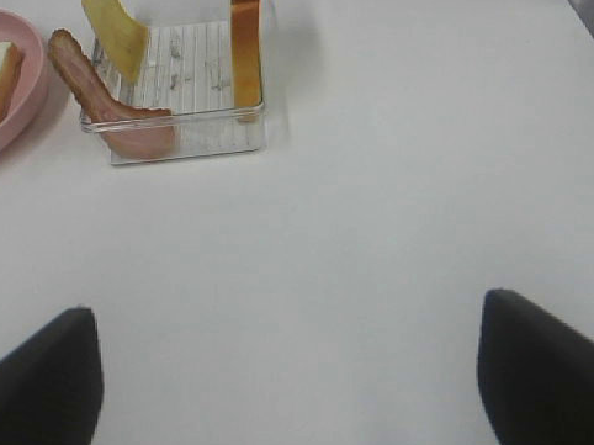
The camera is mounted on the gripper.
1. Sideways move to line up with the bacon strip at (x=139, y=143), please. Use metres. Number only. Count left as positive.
0.099
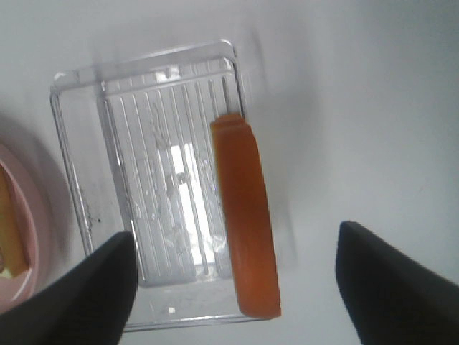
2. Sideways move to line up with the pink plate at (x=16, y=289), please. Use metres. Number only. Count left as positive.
0.193
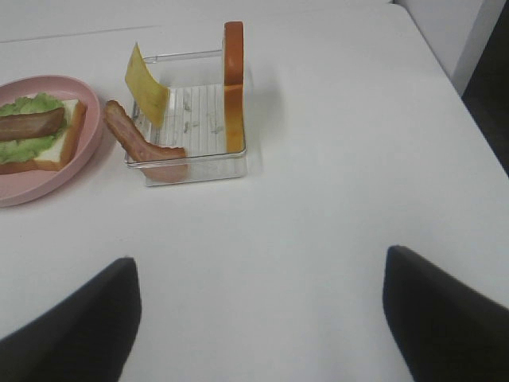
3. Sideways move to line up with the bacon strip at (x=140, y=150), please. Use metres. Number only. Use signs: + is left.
0.123
